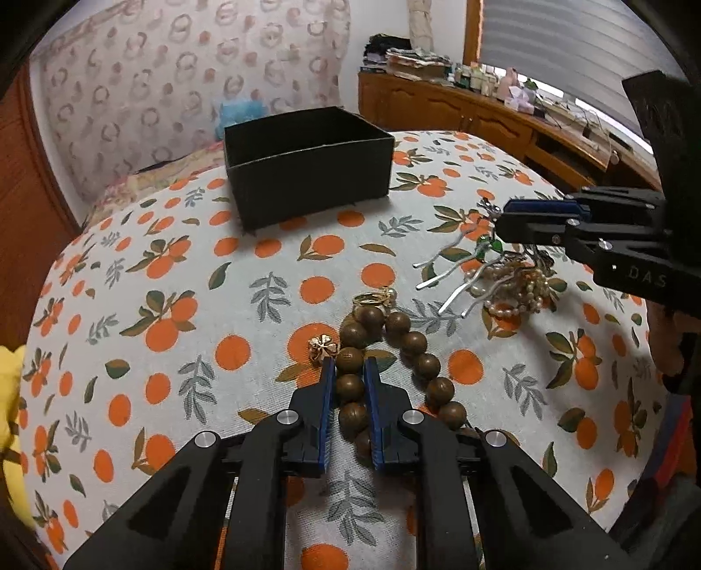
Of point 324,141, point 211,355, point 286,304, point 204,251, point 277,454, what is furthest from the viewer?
point 324,141

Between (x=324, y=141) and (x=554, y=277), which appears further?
(x=324, y=141)

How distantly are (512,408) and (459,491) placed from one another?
0.093 m

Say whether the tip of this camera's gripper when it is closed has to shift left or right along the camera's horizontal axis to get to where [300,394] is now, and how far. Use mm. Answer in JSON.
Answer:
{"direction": "left", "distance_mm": 18}

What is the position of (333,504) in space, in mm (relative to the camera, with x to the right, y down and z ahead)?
(-7, 89, 92)

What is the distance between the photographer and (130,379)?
0.391 feet

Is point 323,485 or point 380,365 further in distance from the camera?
point 380,365

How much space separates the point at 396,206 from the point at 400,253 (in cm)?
5.8

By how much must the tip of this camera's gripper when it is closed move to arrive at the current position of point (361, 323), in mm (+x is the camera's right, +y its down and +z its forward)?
(6, -22, 9)

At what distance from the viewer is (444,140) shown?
33.2 centimetres

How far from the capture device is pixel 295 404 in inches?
3.47

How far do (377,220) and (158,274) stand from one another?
0.177m

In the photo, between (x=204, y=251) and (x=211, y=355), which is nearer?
(x=211, y=355)

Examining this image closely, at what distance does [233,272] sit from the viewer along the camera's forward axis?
170 millimetres

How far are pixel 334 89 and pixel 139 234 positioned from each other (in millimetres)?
2136

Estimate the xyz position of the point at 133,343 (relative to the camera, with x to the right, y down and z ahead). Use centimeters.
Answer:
(-14.3, 2.9, 13.4)

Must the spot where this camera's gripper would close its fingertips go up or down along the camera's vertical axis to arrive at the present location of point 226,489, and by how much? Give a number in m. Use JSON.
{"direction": "down", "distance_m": 0.022}

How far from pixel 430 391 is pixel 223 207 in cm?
22.4

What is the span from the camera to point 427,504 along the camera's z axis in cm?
4.6

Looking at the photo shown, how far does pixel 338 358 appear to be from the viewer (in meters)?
0.126

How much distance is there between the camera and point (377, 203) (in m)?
0.218

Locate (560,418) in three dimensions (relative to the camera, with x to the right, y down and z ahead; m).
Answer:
(0.122, 0.070, 0.109)

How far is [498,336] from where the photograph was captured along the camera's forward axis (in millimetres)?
143

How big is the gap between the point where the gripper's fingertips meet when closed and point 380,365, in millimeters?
16

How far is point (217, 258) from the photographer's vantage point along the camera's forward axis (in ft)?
0.585

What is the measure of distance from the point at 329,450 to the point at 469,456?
2.59 inches

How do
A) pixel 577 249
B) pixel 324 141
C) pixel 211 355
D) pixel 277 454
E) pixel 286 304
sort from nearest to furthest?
pixel 277 454
pixel 577 249
pixel 211 355
pixel 286 304
pixel 324 141
